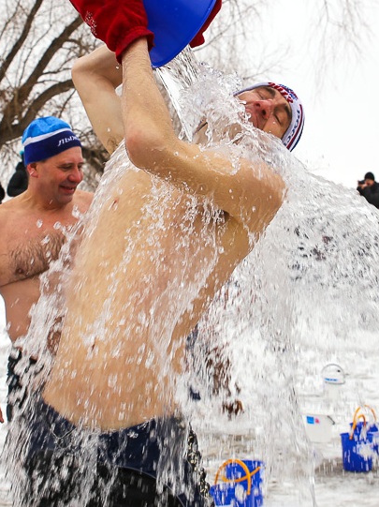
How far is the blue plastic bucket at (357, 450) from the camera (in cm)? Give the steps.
Edges: (355, 434), (355, 472)
Real size ≈ 25.9 cm
Size in the image = 472 - 434 = 38 px
Focal length ≈ 710 px
Distance = focal length · real size / size in the image = 710 · 25.9 / 38 = 483.9 cm
